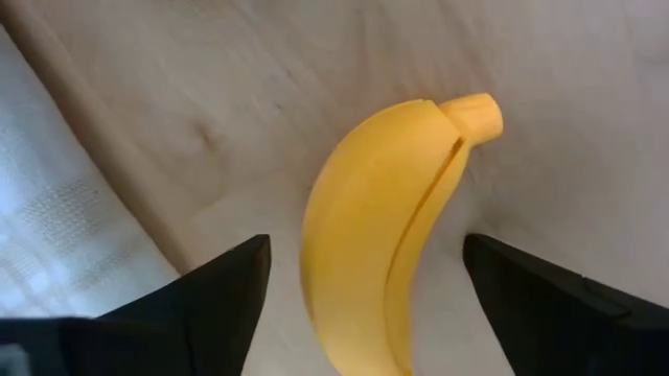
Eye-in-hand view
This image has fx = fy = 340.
[INFO] planar end effector move to the yellow banana at column 382, row 240: 0.0 inches to the right, 0.6 inches up
